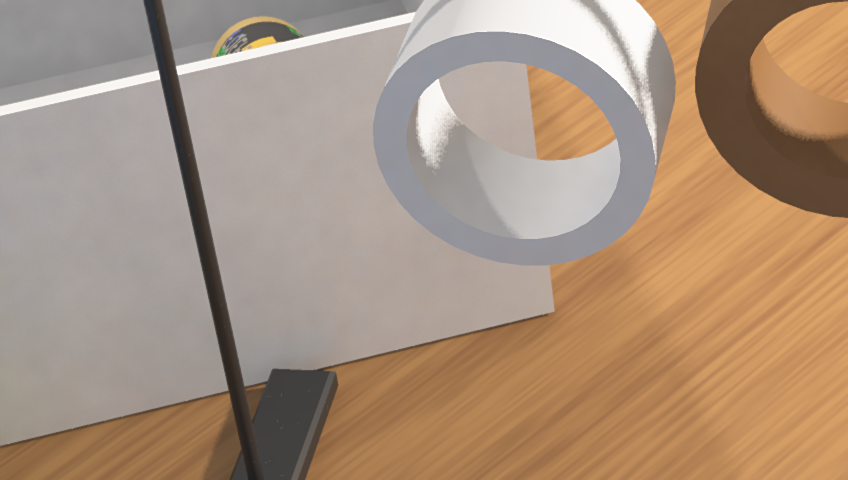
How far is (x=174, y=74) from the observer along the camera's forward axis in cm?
95.2

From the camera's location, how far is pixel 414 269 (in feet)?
3.728

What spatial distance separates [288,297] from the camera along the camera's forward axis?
112.9 centimetres

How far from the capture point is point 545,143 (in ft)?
4.199

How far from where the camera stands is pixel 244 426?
1.056 meters

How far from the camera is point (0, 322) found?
3.614 ft

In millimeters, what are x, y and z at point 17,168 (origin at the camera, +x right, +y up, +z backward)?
(-170, 30, -1059)

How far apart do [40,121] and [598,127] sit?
0.342 meters

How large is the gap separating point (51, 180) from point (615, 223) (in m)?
0.284

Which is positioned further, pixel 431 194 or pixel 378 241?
pixel 378 241

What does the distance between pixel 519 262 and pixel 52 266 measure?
0.863ft

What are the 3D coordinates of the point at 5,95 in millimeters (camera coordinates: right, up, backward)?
(-226, 78, -1368)

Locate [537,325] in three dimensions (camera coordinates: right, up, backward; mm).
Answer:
(52, -39, -1165)

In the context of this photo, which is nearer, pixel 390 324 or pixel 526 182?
pixel 526 182

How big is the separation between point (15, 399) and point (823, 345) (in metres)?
0.360

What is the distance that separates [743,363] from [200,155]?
10.17 inches

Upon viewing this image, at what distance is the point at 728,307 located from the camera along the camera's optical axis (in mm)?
1159

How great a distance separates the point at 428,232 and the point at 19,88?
0.339 meters

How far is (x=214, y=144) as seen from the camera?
1074mm

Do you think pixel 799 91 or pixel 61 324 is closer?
pixel 799 91

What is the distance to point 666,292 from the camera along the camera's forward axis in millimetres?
1173
